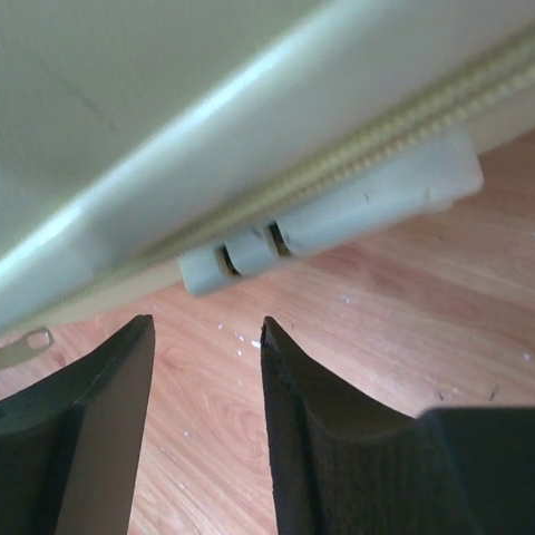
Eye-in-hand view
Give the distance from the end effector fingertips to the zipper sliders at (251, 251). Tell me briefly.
Looks like 0.044 meters.

